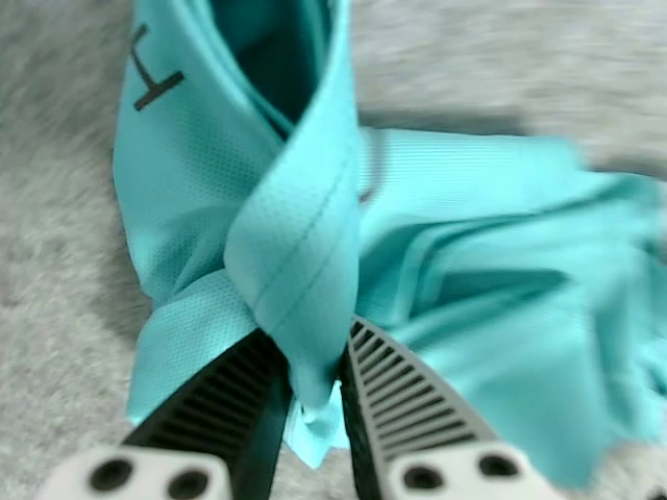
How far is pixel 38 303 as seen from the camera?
0.607 feet

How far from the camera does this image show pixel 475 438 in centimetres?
7.9

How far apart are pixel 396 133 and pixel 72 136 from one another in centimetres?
11.7

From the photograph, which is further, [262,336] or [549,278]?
[549,278]

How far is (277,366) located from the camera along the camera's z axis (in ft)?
0.347

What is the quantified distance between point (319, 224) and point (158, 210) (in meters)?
0.075

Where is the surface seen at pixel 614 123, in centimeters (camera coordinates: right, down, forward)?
(10.4, -4.7, 17.5)

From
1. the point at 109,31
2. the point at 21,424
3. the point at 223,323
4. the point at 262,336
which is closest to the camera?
the point at 262,336

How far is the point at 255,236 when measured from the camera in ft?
0.335

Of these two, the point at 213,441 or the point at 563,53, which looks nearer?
the point at 213,441

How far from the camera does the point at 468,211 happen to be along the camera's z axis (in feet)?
0.544

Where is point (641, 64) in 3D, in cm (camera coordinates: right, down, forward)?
(11.2, -6.7, 17.0)

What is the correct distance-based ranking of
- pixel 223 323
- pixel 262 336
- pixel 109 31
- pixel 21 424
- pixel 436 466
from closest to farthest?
pixel 436 466, pixel 262 336, pixel 223 323, pixel 109 31, pixel 21 424

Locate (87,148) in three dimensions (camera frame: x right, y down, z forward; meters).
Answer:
(-0.090, -0.037, 0.173)

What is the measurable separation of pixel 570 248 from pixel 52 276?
7.69 inches

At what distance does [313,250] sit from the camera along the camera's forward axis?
103mm

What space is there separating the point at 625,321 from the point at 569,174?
0.058 meters

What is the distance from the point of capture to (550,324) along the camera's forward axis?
0.562ft

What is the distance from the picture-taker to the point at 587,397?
6.96 inches

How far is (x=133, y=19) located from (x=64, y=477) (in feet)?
0.491

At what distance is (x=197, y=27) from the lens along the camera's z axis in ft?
0.360

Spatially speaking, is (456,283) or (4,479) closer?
(456,283)
